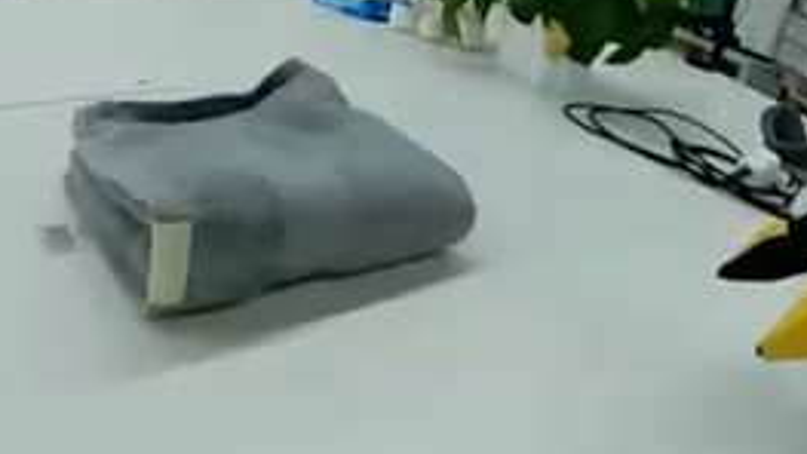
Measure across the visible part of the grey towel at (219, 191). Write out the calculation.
Real size ≈ 19.9 cm
Endpoints: (77, 221), (426, 148)
Size in pixels = √((426 − 77)² + (221 − 148)²) = 357 px
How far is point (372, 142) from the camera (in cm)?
36.2
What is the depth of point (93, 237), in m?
0.333
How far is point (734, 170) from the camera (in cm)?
61.2
